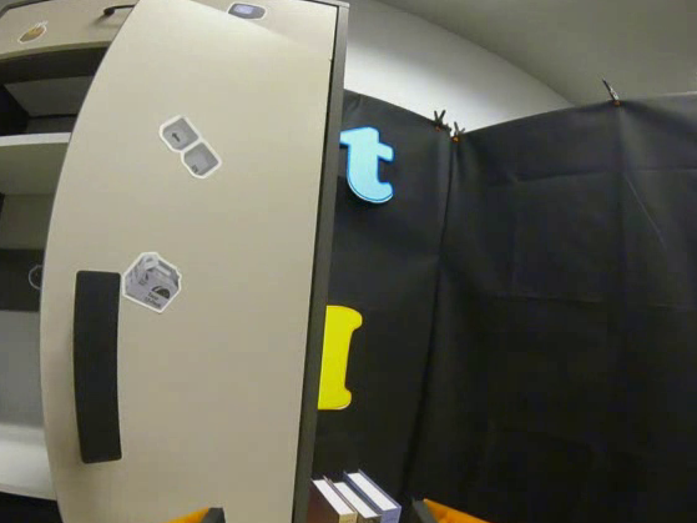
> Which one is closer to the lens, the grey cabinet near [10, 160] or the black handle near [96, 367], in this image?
black handle
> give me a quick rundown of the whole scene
A pale cabinet door with a dark handle and a few stickers fills the left side, with shelves visible behind it. To the right, black fabric hangs from clips, with a blue and a yellow letter partly hidden by the door. A few books stand at the bottom, and bits of orange show along the lower edge.
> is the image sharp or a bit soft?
A bit soft, with low detail
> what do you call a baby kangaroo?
A joey
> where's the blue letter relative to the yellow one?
The blue letter is above the yellow one on the black curtain.
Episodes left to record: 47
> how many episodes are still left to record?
47 episodes
